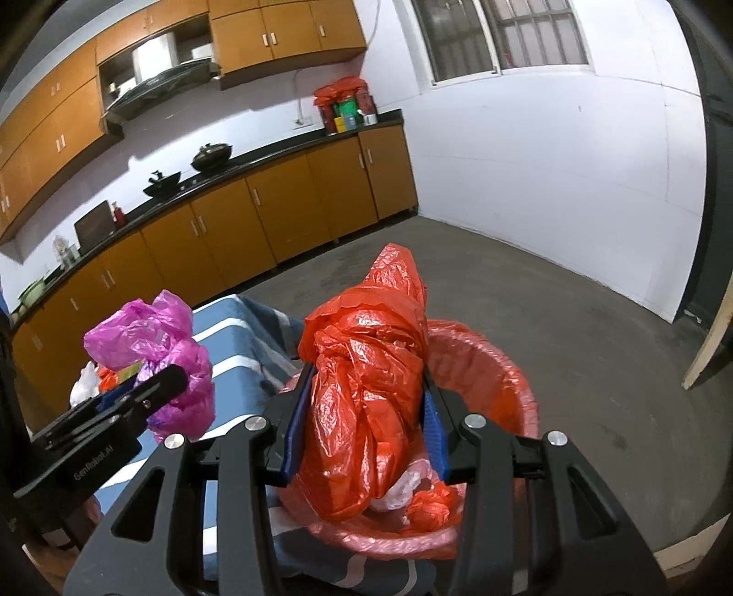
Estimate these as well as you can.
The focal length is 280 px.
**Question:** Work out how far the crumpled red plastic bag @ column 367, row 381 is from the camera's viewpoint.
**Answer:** 97 mm

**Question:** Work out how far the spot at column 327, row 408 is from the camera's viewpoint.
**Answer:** 92 mm

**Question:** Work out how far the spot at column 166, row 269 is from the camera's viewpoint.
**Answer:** 1439 mm

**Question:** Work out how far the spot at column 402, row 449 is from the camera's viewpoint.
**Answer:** 87 mm

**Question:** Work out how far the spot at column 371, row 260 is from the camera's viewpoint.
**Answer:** 1680 mm

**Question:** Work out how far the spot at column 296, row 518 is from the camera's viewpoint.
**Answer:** 178 mm

